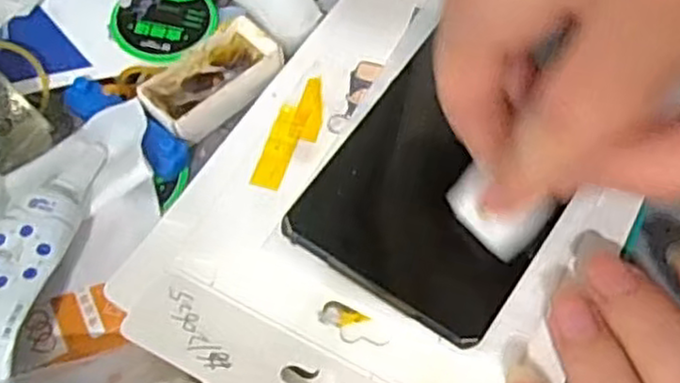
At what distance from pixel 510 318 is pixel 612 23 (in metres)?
0.092

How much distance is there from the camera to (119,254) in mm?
231

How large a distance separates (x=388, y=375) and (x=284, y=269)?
4.6cm

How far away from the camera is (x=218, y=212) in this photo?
234 mm

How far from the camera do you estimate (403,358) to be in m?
0.210

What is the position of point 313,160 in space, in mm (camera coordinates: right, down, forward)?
(-9, -10, 241)

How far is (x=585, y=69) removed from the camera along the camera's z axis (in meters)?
0.164

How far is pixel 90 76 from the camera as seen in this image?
26.0 cm

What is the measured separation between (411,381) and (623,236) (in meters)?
0.079

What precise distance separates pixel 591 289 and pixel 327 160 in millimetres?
92

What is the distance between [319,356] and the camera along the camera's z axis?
210 mm

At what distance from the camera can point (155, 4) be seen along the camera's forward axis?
0.273 metres

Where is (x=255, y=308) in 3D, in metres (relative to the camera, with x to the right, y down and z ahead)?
(-0.026, 0.035, 0.219)

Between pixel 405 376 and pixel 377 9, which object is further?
pixel 377 9

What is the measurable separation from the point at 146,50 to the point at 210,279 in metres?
0.091

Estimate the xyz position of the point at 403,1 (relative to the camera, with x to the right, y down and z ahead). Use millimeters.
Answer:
(23, -70, 271)

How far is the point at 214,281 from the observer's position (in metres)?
0.224

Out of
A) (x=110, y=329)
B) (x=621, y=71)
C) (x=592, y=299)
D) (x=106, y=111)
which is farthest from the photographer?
(x=106, y=111)

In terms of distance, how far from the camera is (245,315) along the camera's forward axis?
21.7 centimetres

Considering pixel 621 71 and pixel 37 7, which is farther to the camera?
pixel 37 7

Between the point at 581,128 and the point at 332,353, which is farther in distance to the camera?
the point at 332,353

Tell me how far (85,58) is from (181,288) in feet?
0.318

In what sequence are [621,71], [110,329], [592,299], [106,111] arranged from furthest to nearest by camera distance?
[106,111] > [110,329] > [592,299] > [621,71]
